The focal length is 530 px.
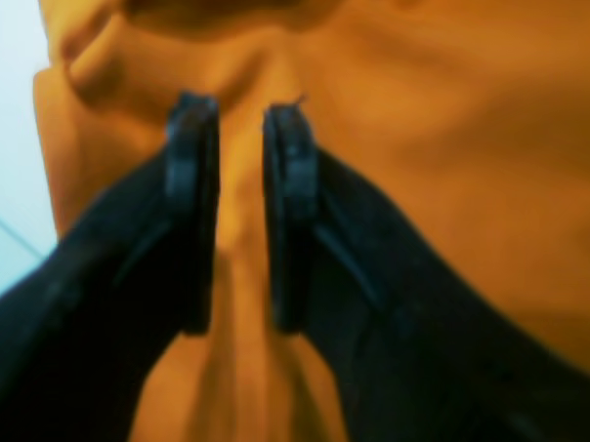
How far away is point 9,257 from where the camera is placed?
7.13 inches

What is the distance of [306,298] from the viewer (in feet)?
0.296

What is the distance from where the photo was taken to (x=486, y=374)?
58mm

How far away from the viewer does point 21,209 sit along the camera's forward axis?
17.8cm

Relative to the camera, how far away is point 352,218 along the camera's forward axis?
7.9cm

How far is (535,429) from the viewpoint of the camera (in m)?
0.052

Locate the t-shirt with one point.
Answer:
[589,115]

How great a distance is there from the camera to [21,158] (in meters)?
0.174

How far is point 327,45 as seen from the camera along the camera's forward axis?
162 millimetres
